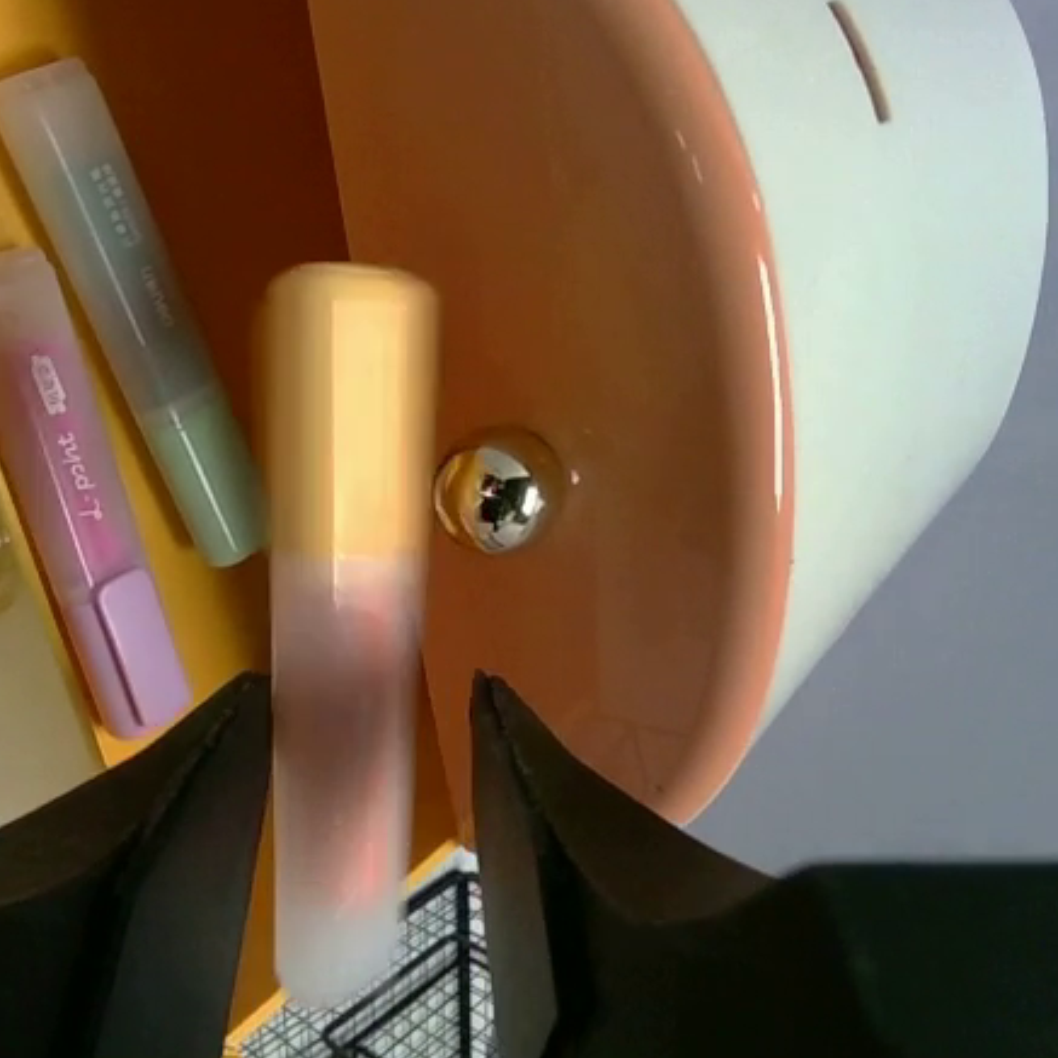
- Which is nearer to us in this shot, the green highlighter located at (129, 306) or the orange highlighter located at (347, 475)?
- The orange highlighter.
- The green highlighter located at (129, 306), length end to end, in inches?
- 4.6in.
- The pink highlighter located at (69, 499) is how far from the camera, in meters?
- 0.208m.
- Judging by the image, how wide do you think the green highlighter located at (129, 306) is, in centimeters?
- 2.2cm.
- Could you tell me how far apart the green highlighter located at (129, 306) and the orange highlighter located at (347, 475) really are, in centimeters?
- 10.3cm.
